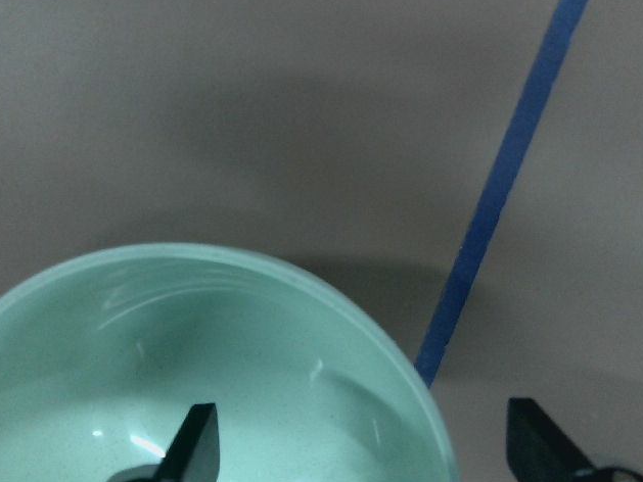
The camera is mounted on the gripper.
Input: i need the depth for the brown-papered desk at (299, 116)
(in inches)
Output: The camera sees the brown-papered desk at (299, 116) at a depth of 6.8 in.
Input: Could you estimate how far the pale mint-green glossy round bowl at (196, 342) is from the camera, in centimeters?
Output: The distance from the camera to the pale mint-green glossy round bowl at (196, 342) is 18.2 cm.
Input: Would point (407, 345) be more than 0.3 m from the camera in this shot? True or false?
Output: false
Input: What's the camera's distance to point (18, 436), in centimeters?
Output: The depth of point (18, 436) is 16.0 cm.
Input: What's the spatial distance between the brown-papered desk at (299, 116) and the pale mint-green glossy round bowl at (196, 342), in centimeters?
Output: Straight-line distance, the brown-papered desk at (299, 116) to the pale mint-green glossy round bowl at (196, 342): 9.4 cm.
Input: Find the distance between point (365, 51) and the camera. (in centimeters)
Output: The z-distance from the camera to point (365, 51) is 16.9 cm.
